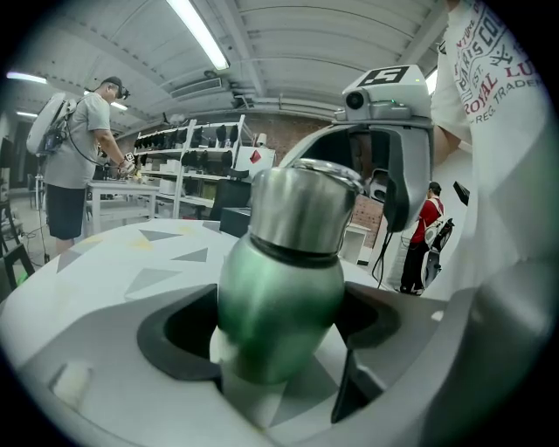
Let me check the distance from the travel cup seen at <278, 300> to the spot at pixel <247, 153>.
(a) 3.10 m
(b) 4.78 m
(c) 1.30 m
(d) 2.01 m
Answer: d
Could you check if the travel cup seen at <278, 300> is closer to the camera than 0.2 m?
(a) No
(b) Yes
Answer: b
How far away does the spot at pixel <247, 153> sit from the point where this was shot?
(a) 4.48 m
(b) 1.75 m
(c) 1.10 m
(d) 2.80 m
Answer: b
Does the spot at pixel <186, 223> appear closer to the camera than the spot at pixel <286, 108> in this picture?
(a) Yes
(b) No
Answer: a
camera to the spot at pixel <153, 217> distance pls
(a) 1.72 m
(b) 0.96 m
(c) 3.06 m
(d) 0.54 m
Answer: b
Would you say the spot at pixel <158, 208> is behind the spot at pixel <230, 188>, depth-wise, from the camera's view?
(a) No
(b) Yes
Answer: b
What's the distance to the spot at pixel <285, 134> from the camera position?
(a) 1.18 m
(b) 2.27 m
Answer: b
